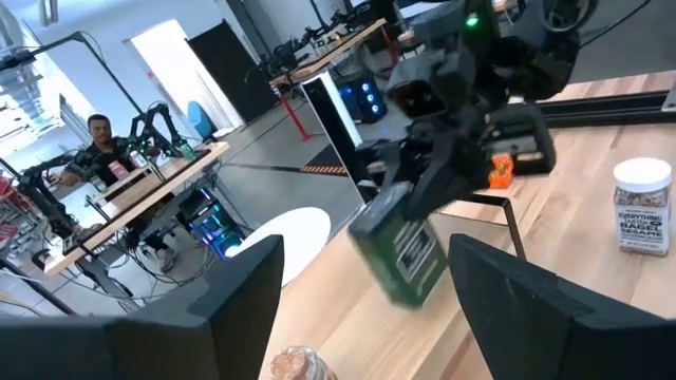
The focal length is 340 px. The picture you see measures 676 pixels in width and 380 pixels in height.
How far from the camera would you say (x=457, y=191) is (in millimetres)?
275

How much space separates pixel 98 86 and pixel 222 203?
2.771 metres

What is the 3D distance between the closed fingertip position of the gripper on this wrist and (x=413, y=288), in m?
0.162

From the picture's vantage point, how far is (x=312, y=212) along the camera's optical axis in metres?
1.181

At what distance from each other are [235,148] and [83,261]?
294.2 centimetres

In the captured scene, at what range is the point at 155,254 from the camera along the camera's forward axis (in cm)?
318.4

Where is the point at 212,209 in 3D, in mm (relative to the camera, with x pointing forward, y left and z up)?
(2330, 868, -113)

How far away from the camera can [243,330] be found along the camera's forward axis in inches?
2.87

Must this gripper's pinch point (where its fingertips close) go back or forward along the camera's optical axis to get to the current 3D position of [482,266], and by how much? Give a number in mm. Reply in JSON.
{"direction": "back", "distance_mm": 23}

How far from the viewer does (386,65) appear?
3899mm

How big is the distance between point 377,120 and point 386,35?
0.990 meters

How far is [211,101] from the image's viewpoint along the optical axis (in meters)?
5.090

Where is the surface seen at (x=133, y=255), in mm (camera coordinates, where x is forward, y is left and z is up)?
(2492, 1515, -463)

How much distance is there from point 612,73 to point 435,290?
2.614 m

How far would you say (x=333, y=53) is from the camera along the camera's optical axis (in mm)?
3381

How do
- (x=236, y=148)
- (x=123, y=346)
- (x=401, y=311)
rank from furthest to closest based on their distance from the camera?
(x=236, y=148), (x=401, y=311), (x=123, y=346)

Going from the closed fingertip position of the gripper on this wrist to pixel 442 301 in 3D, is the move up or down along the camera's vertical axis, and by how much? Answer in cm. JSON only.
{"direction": "down", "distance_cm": 7.3}

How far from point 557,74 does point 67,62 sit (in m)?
4.947

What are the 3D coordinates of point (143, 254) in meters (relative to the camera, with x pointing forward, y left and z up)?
(3.139, 1.820, -0.573)

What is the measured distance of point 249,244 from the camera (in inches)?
46.38

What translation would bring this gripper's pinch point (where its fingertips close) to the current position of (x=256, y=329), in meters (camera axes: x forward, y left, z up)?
(-0.028, 0.030, -0.014)

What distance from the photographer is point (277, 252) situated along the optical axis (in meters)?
0.095

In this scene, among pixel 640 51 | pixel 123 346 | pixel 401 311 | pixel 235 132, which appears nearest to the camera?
pixel 123 346

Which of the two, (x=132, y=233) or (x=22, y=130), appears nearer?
(x=132, y=233)

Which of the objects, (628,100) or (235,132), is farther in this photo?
(235,132)

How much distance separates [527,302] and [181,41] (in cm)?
565.5

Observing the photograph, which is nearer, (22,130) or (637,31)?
(637,31)
